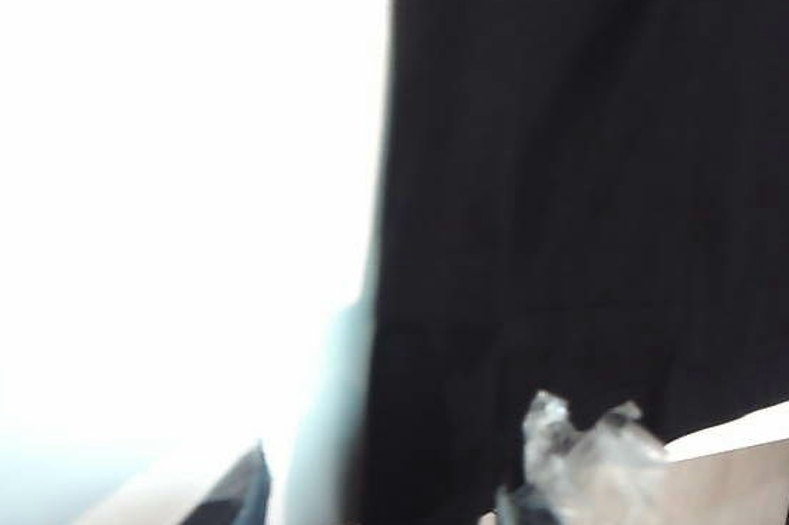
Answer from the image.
fingertips to the black cloth at pixel (x=637, y=207) along approach axis - 113mm
the black cloth at pixel (x=637, y=207) left-right offset - 67mm right
